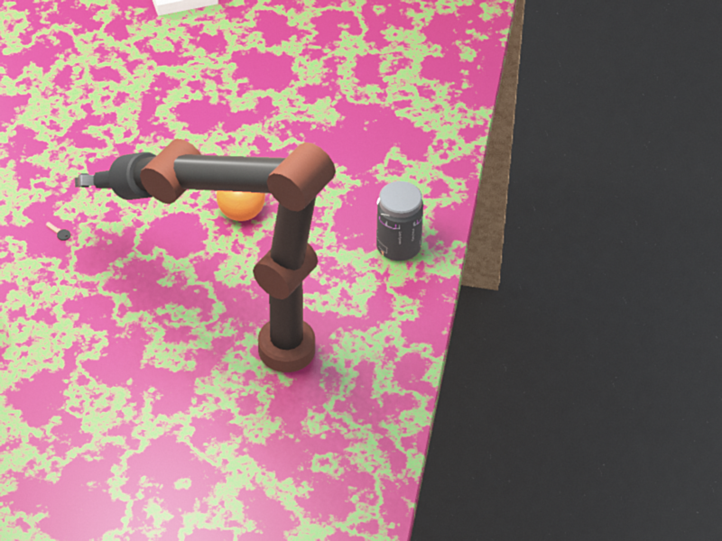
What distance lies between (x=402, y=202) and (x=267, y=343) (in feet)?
0.99

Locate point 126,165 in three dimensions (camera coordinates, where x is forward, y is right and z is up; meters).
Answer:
(3.532, -0.337, 0.151)

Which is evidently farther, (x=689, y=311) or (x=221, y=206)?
(x=689, y=311)

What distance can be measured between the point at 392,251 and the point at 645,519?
0.99 meters

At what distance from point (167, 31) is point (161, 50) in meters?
0.05

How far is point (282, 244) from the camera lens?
342.1cm

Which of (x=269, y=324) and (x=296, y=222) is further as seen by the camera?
(x=269, y=324)

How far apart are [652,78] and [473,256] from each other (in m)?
0.71

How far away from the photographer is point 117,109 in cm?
396.5

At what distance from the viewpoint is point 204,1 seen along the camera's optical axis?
4.11 meters

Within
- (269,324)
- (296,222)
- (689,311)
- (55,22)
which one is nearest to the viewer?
(296,222)

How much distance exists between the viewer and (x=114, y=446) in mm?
3537

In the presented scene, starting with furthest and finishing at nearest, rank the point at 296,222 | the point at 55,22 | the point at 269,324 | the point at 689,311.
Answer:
the point at 689,311, the point at 55,22, the point at 269,324, the point at 296,222

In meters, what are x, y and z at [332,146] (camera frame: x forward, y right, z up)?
(3.919, -0.045, 0.198)

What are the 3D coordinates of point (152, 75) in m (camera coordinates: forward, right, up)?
(4.015, -0.341, 0.320)

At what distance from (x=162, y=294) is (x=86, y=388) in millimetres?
207

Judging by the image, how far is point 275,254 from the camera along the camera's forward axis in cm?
344.9

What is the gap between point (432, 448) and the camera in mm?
4569

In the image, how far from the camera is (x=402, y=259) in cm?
375.8

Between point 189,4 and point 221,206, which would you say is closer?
point 221,206

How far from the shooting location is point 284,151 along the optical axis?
12.833 feet

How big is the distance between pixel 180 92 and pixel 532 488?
1.06 meters

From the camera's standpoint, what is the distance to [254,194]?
3.77 metres
